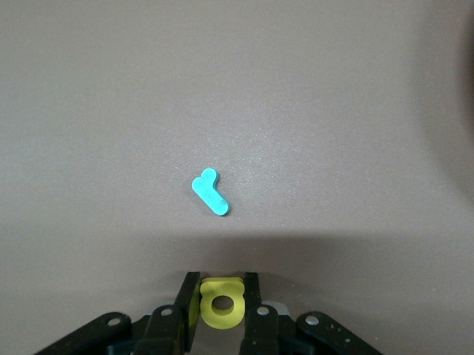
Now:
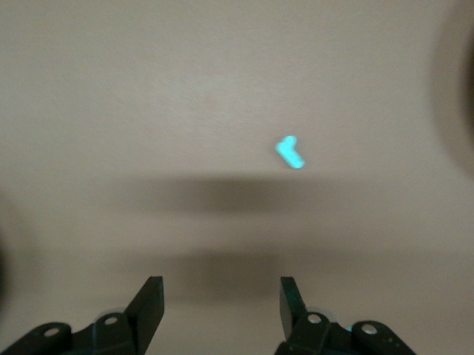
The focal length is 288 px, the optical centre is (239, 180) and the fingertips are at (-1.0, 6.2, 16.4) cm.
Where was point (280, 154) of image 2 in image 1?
[198, 194]
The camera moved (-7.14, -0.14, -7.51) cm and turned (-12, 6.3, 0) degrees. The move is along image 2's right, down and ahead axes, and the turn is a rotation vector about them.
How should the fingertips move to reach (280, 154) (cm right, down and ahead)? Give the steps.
In image 1: (198, 194)
Lens distortion: small
Corrected for the turn = (198, 194) rotated by (12, -6.3, 0) degrees = (164, 133)
Parallax in x = 164 - 280 = -116 px
Pixels from centre = 164 - 239 = -75 px
Depth = (focal length * move right - pixels from centre * move ahead) / parallax = (288 * (-7.14) - (-75) * (-7.51)) / (-116) = (-2056.32 - 563.25) / (-116) = -2619.57 / (-116) = 22.6 cm
Right of the camera = (x - centre x) * depth / focal length = (280 - 239) * 22.6 / 288 = 3.2 cm
Down from the camera = (y - centre y) * depth / focal length = (154 - 180) * 22.6 / 288 = -2.0 cm
Offset = (right, down, depth) - fingertips = (3.2, -2.0, 22.6) - (-1.0, 6.2, 16.4) = (4.2, -8.2, 6.2) cm
Between the fingers? no
